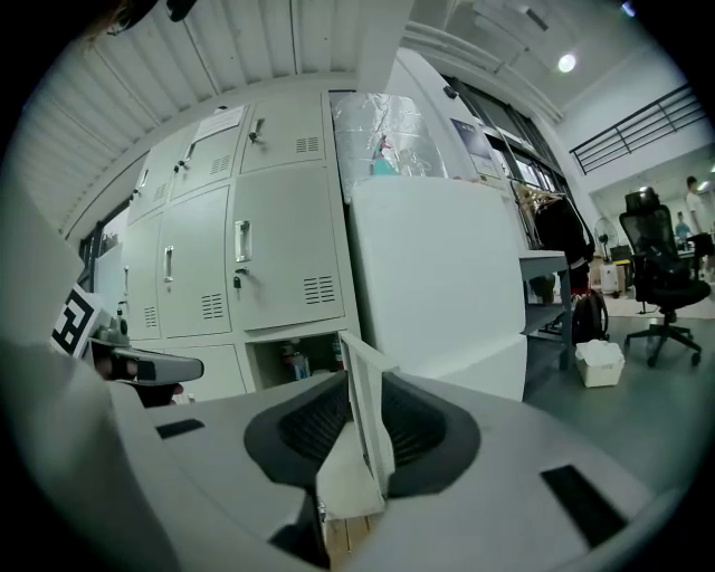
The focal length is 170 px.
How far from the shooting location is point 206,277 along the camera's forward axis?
0.36m

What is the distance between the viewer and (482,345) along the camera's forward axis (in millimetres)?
397

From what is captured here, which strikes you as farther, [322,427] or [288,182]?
[288,182]

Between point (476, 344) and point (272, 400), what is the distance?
0.50 metres

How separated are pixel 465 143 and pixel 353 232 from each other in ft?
5.73

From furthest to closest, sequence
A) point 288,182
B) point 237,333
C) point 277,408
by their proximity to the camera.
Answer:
1. point 288,182
2. point 237,333
3. point 277,408

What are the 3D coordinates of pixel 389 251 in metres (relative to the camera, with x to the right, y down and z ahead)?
(0.068, -0.081, 0.375)

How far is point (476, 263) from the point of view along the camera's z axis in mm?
409

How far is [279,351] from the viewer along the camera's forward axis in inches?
25.39

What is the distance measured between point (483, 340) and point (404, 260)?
12.53 inches

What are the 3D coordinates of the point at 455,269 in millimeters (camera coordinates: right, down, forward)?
(244, -45, 396)

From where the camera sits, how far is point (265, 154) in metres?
0.41

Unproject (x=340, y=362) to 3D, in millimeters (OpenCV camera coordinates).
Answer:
(-75, 291, 621)

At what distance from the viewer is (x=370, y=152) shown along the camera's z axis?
540 mm

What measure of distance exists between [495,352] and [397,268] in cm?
39.0

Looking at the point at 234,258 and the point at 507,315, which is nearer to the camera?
the point at 234,258

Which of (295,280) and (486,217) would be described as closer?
(295,280)

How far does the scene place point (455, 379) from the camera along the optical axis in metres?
0.37

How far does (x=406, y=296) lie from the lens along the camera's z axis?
374mm

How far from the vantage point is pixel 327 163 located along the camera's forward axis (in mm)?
429

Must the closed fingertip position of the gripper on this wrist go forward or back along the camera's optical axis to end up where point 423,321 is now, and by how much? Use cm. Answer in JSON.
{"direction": "forward", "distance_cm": 27.0}

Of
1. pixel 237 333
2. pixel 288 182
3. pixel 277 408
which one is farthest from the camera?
pixel 288 182

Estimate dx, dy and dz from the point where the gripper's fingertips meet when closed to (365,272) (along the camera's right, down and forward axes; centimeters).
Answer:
(2.2, -8.9, 27.8)

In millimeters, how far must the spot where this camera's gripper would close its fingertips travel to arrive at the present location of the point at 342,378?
9

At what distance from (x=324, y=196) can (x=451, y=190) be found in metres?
0.36

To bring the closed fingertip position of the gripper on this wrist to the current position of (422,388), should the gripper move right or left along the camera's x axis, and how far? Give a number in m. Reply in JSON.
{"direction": "right", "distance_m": 0.040}

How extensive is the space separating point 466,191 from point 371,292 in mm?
426
